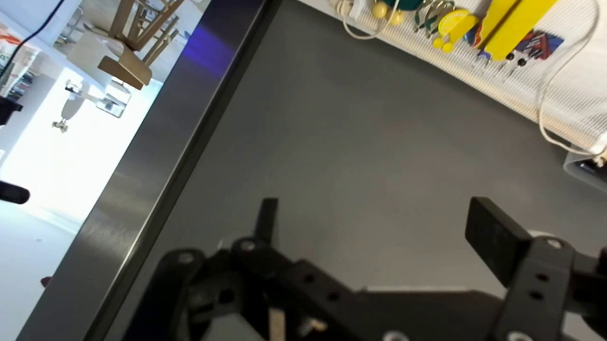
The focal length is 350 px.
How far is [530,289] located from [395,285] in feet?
1.126

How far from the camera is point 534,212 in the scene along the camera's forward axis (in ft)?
1.459

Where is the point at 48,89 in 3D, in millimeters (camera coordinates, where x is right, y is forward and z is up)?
(-2758, 3720, 876)

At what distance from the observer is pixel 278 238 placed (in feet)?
1.358

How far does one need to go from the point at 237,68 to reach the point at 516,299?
42.5cm

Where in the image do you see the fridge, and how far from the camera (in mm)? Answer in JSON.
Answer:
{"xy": [361, 128], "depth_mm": 445}

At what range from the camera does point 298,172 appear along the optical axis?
0.431 metres

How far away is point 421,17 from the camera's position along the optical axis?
354mm

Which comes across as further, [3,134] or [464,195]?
[3,134]

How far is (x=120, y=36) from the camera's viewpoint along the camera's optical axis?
3483 millimetres

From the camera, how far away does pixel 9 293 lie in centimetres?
255.1

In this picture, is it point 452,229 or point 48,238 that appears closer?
point 452,229

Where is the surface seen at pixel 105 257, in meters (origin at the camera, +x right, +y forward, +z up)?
(-0.226, 0.391, -0.098)

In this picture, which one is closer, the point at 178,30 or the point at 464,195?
the point at 464,195

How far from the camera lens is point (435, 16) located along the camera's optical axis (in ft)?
1.125

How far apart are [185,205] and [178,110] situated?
0.119 m

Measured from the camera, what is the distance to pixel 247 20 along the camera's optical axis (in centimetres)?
45.5

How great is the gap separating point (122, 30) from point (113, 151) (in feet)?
4.197
